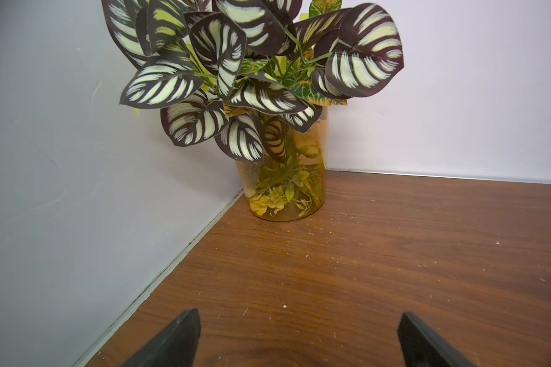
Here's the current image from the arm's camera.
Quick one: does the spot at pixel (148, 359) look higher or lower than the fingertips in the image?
lower

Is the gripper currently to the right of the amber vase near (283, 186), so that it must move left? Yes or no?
yes

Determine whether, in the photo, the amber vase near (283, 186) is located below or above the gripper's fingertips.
above

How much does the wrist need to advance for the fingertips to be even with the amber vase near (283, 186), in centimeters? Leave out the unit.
23.3

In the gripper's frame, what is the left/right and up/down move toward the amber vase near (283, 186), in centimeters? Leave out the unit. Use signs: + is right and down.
[-1.8, 4.8]

